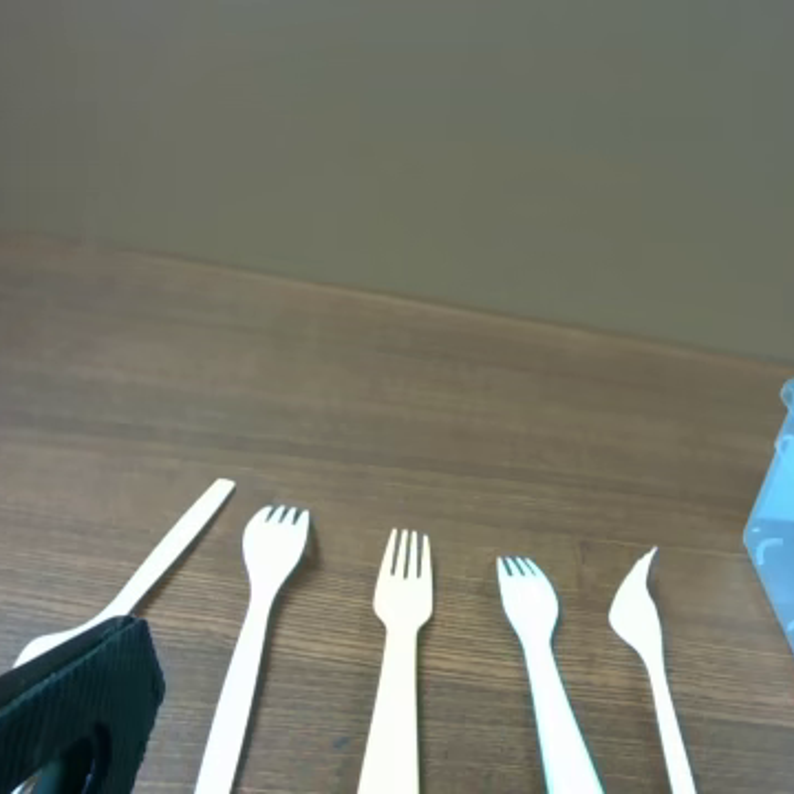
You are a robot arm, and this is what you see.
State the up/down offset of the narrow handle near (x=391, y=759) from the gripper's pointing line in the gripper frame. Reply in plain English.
Around 158 mm down, I think.
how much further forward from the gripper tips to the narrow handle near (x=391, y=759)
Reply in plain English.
103 mm forward.
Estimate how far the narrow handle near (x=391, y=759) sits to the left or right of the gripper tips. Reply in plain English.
About 39 mm to the left, I think.
